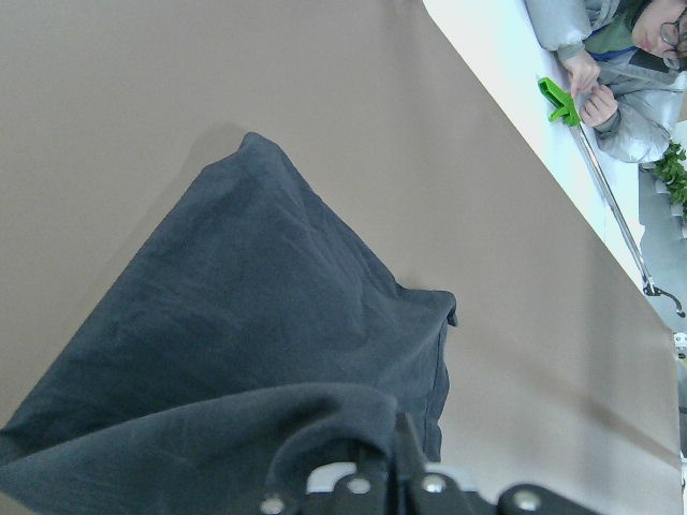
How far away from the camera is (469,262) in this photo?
2.113ft

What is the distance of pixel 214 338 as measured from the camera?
1.179 feet

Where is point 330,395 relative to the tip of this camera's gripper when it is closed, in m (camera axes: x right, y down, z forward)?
(-0.018, -0.014, 0.000)

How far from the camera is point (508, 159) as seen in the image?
2.530 feet

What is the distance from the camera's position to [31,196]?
296 mm

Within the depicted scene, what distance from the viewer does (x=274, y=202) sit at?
0.411 metres

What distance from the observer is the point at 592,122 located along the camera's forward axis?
1300mm

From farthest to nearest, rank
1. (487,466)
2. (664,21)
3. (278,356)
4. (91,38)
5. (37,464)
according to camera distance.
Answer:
(664,21) > (487,466) > (278,356) > (91,38) > (37,464)

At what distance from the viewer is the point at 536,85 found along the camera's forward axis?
3.657 ft

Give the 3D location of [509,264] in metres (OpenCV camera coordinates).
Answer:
(0.234, 0.011, 0.722)

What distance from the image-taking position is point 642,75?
4.243 ft

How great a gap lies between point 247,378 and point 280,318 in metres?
0.055

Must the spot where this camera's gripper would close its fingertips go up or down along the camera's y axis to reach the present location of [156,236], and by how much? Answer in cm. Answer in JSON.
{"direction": "up", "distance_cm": 7.3}

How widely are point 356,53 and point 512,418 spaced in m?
0.500

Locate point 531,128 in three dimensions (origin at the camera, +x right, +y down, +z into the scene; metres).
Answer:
(0.393, -0.275, 1.062)

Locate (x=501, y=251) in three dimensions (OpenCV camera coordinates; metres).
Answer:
(0.220, -0.008, 0.712)

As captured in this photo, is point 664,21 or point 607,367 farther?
point 664,21

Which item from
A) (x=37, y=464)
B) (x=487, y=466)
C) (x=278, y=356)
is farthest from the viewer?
(x=487, y=466)

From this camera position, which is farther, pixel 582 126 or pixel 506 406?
pixel 582 126

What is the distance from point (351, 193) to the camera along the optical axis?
50.0 centimetres

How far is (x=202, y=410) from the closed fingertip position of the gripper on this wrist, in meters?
0.079

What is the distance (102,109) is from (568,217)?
816 mm

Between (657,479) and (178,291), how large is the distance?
1.156 metres

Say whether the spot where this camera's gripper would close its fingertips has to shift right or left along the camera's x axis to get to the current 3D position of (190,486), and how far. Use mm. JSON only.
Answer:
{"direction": "left", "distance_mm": 75}

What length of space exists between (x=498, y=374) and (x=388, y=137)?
341mm

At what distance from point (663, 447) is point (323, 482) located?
1302 millimetres

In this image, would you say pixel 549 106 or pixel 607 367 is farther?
pixel 549 106
